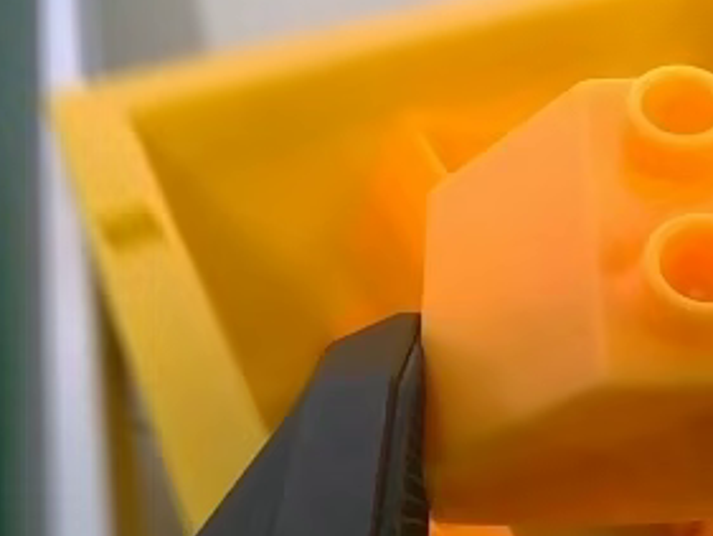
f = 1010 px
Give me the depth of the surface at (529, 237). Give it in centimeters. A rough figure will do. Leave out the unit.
9
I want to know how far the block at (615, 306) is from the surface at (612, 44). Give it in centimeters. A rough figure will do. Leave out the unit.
10
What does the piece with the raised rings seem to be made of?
Smooth molded plastic
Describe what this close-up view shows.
An orange piece with angled sides and raised round rings on one face fills the right side of the view, with a dark gripper finger against it. Behind it is a blurry yellow, open shape with a raised rim. The far left edge shows out-of-focus green and pale vertical areas.
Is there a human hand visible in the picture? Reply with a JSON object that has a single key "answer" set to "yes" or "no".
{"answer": "no"}
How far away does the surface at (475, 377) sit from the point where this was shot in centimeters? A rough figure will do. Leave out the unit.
10
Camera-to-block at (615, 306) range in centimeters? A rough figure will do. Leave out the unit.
8
